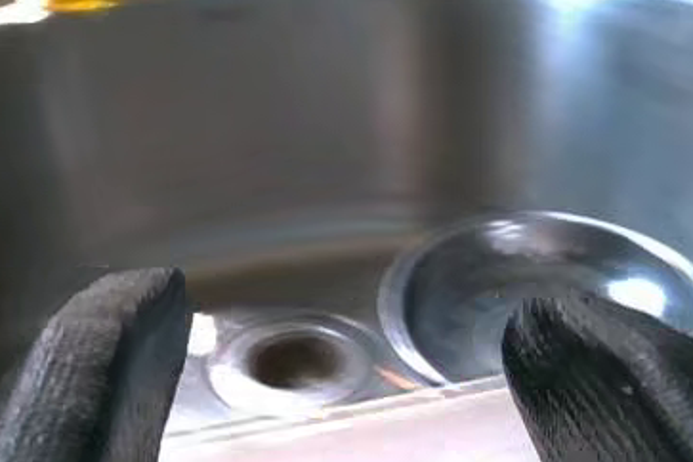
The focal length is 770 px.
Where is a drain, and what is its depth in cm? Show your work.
Pixel: (294, 365)
Edge pixels: (208, 372), (373, 357)
Size in pixels = √((373 - 208)² + (372 - 357)²) = 166 px
Real size ≈ 10.4 cm
Distance from the camera = focal length × real size / size in pixels = 770 × 10.4 / 166 = 48.2 cm
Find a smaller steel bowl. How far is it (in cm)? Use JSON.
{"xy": [451, 293], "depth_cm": 43.7}
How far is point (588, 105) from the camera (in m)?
0.470
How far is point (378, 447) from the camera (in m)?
0.110
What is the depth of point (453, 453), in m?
0.107
